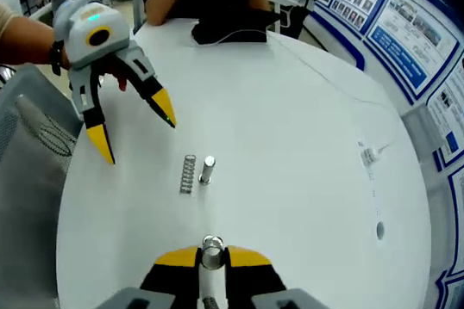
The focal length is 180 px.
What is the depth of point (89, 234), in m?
0.186
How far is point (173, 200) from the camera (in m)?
0.227
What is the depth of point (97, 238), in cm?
18.6
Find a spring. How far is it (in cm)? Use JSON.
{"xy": [188, 172], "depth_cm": 24.6}
